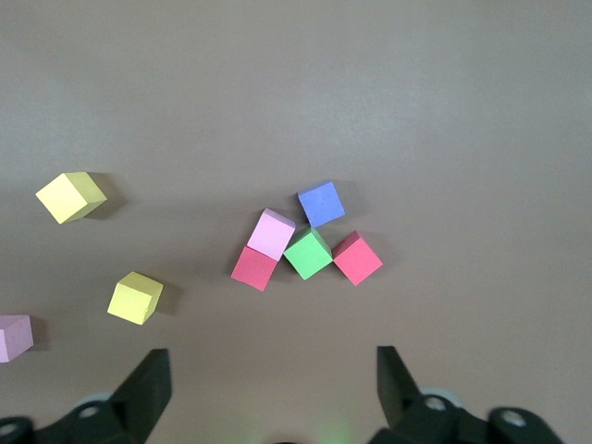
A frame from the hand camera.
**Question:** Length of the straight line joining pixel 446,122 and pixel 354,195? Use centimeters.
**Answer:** 19.6 centimeters.

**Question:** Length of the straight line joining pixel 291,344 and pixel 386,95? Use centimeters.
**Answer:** 48.1 centimeters.

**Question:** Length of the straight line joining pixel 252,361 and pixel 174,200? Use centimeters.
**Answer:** 34.0 centimeters.

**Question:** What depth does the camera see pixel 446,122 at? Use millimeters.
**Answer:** 602 millimeters.

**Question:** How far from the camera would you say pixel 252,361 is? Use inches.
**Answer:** 27.2 inches.

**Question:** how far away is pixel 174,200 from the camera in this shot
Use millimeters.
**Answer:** 634 millimeters.

